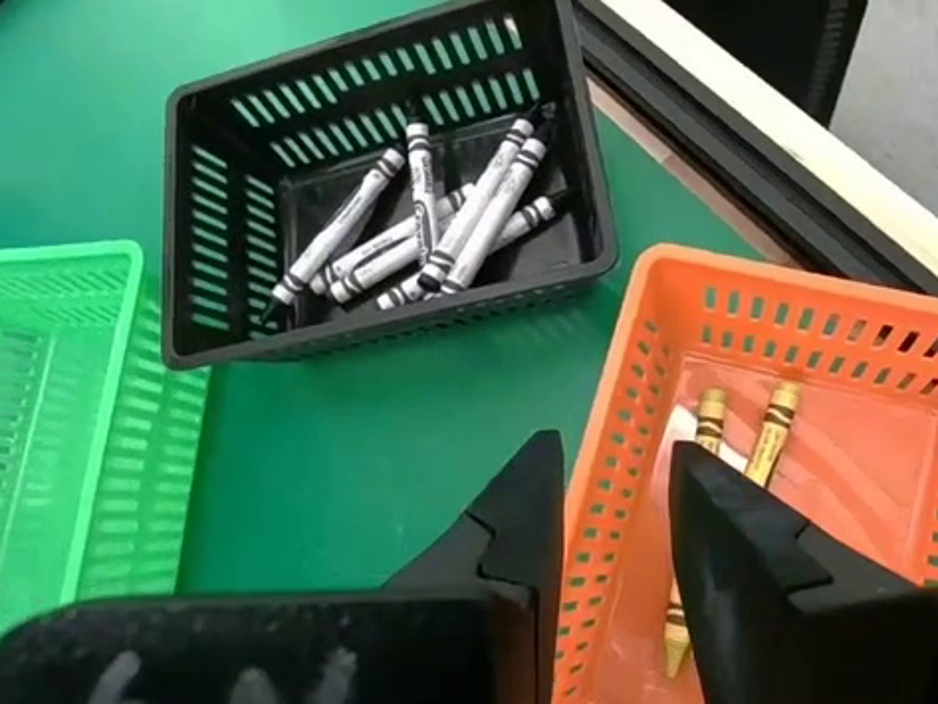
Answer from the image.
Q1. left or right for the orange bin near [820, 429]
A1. right

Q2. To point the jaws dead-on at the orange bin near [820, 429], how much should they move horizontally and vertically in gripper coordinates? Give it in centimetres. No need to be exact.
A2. right by 8 cm, down by 4 cm

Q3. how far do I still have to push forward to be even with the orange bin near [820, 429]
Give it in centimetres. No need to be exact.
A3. 9 cm

